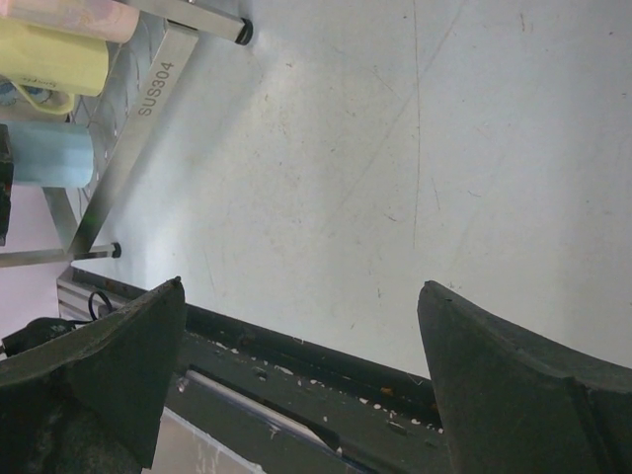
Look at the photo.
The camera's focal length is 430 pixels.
Q1. Along the viewing direction, how far away is point (499, 132)?
[A] 112 millimetres
[B] 170 millimetres
[C] 260 millimetres
A1. C

Q2. distance from point (464, 410) to point (375, 317)?
[A] 397 millimetres
[B] 228 millimetres
[C] 1205 millimetres
[D] 692 millimetres
A2. B

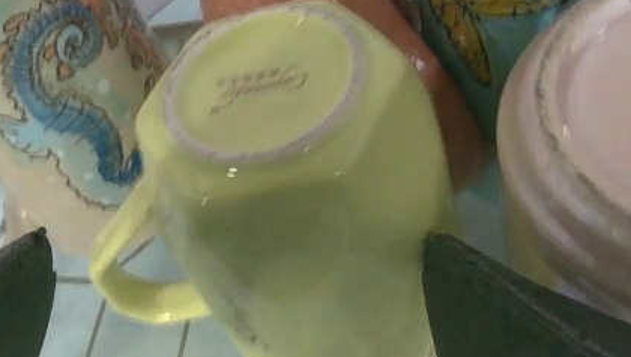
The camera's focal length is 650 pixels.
Q3. Along the viewing direction, how far away is point (398, 153)?
[A] 136 millimetres
[B] 33 millimetres
[C] 16 millimetres
[D] 67 millimetres
A3. A

Q4. distance from point (553, 140) to point (571, 15)?
[A] 70 millimetres
[B] 32 millimetres
A4. B

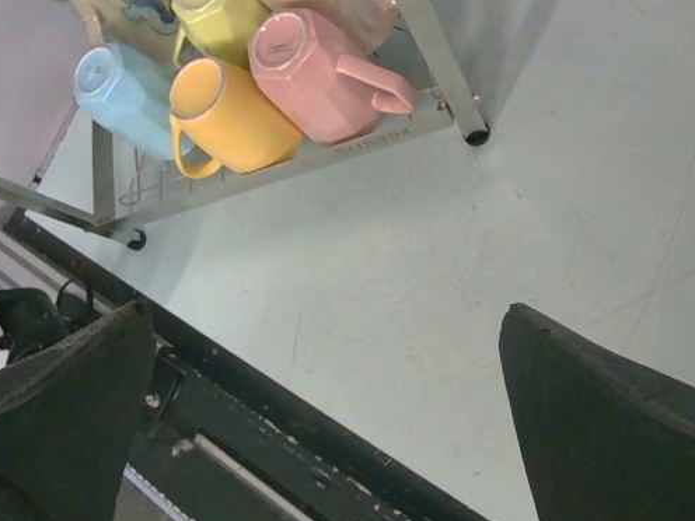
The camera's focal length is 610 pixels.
Q5. Along the viewing direction, how far away is point (283, 395)?
[A] 564 millimetres
[B] 2497 millimetres
[C] 1187 millimetres
[D] 268 millimetres
A5. A

Q6. distance from point (489, 87) to point (545, 77)?
[A] 25 millimetres
[B] 92 millimetres
[C] 48 millimetres
[D] 178 millimetres
A6. C

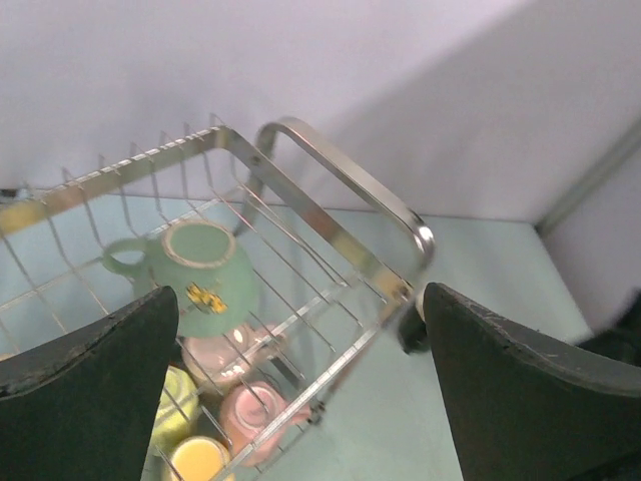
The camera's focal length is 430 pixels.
Q7. Along the viewing direction, how far away is point (559, 331)?
[A] 1625 millimetres
[B] 876 millimetres
[C] 255 millimetres
[D] 472 millimetres
A7. B

Q8. distance from point (469, 139) to point (550, 282)?
[A] 833 millimetres
[B] 380 millimetres
[C] 79 millimetres
[D] 173 millimetres
A8. B

